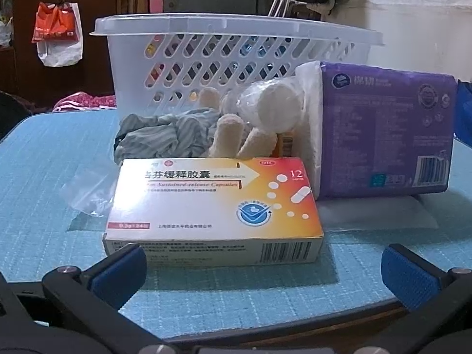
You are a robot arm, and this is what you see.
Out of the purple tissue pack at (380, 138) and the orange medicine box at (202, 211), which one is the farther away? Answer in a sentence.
Between the purple tissue pack at (380, 138) and the orange medicine box at (202, 211), the one lying at greater depth is the purple tissue pack.
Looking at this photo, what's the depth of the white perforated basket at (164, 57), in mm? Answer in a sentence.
Seen from the camera, the white perforated basket at (164, 57) lies at a depth of 294mm.
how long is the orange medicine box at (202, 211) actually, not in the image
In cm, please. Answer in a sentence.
The real-world length of the orange medicine box at (202, 211) comes to approximately 12.4cm.
